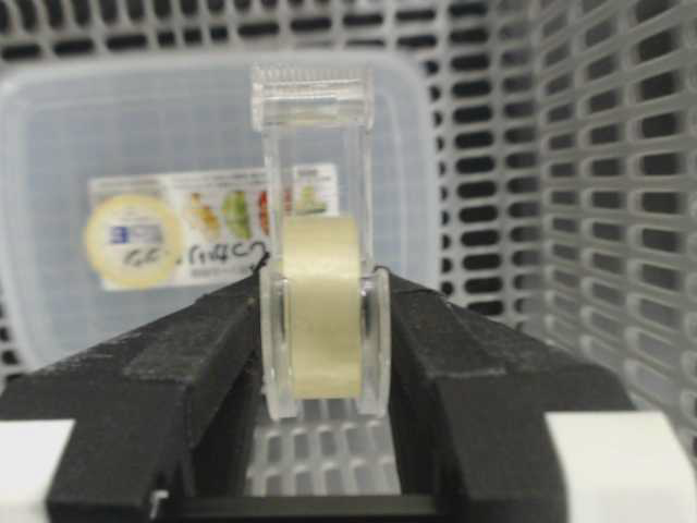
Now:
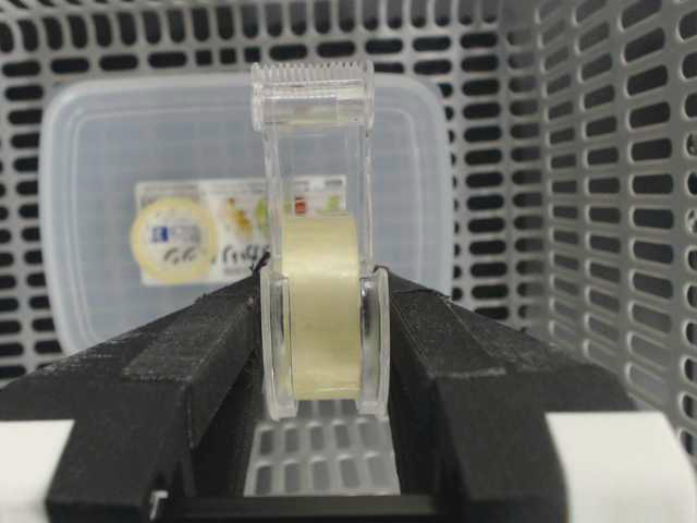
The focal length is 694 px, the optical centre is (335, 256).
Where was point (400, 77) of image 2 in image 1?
[380, 54]
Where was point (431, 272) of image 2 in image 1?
[418, 266]
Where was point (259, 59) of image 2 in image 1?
[228, 39]
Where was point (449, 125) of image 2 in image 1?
[435, 107]
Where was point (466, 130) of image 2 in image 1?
[454, 111]
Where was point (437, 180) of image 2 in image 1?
[422, 167]
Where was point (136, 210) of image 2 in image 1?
[91, 209]
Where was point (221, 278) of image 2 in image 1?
[189, 280]
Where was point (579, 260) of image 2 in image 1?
[579, 250]
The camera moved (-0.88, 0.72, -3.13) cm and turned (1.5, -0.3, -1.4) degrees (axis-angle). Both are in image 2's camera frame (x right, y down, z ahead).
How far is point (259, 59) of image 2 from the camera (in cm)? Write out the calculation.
Same point in image 1: (228, 39)
Lens distortion: small
Without the rotation = (228, 39) rotated by (-1.5, 0.3, 1.4) degrees = (238, 56)
Shift in x = 238 - 259 = -21 px
Pixels from centre = 238 - 335 = -97 px
Depth = (focal length * move right - pixels from centre * move ahead) / shift = (694 * (-0.88) - (-97) * (-3.13)) / (-21) = (-610.72 - 303.61) / (-21) = -914.33 / (-21) = 43.5 cm
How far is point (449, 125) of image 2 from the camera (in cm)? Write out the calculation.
Same point in image 1: (435, 107)
Lens distortion: small
Without the rotation = (435, 107) rotated by (-1.5, 0.3, 1.4) degrees = (442, 128)
Shift in x = 442 - 449 = -7 px, too small to triangulate
Depth by eye: about 43.6 cm
